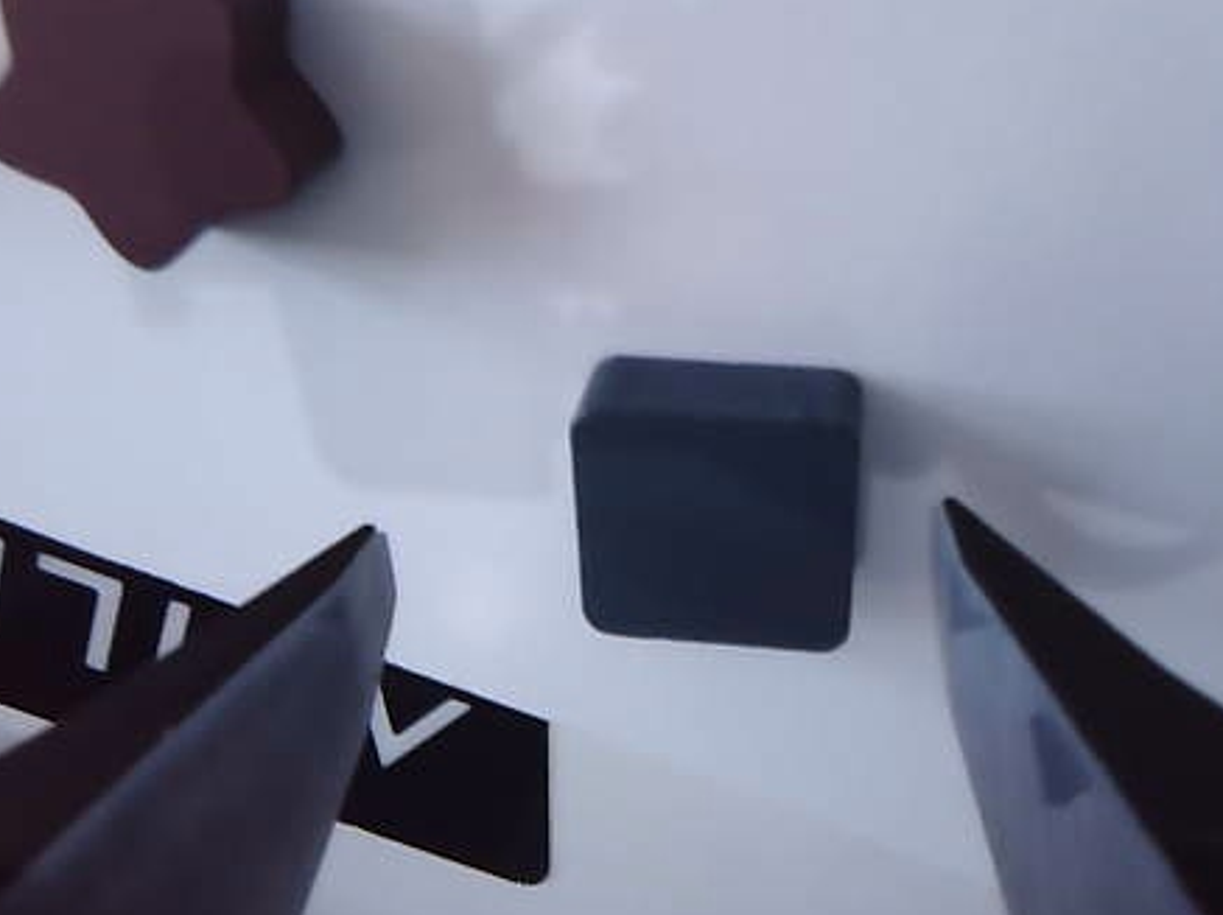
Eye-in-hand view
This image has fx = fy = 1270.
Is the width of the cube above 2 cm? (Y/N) Y.
